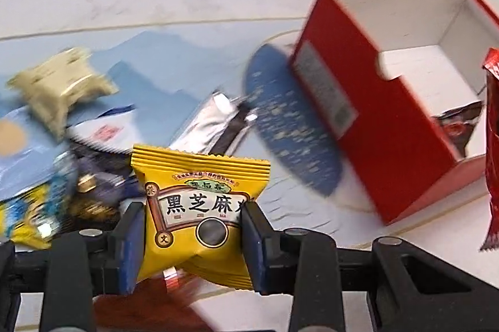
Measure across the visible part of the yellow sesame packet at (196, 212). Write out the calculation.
True span ≈ 4.5 cm
Opposite edges: (192, 275), (201, 154)
Span in pixels = √((201 - 192)² + (275 - 154)²) = 121 px
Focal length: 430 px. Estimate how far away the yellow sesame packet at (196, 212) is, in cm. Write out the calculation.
Distance from the camera = focal length × true span / span in pixels = 430 × 4.5 / 121 = 16.0 cm
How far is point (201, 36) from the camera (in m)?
0.463
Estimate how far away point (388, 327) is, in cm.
5.8
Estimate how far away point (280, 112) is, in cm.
41.2
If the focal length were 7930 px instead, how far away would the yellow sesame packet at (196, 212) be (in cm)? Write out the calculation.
Distance from the camera = focal length × true span / span in pixels = 7930 × 4.5 / 121 = 294.9 cm
